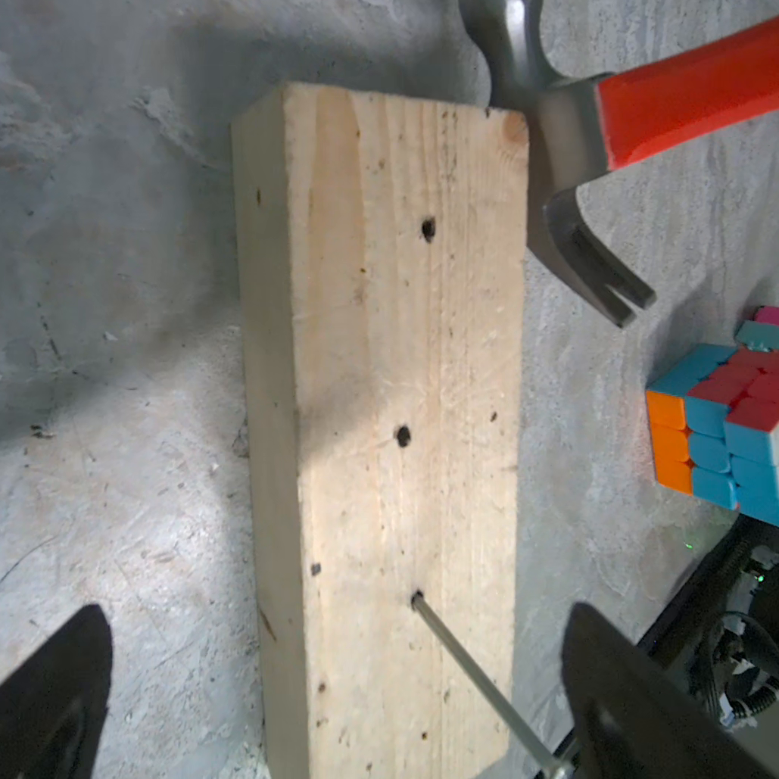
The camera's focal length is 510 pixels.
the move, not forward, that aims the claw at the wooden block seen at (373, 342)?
Right by 1.0 centimeters and up by 2.7 centimeters
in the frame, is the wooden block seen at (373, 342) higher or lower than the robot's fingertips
Higher
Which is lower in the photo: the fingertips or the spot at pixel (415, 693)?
The spot at pixel (415, 693)
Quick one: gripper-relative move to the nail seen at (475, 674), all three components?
Right by 3.7 centimeters, down by 4.7 centimeters and forward by 2.0 centimeters
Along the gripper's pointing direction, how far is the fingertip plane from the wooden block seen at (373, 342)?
Approx. 5.4 centimeters
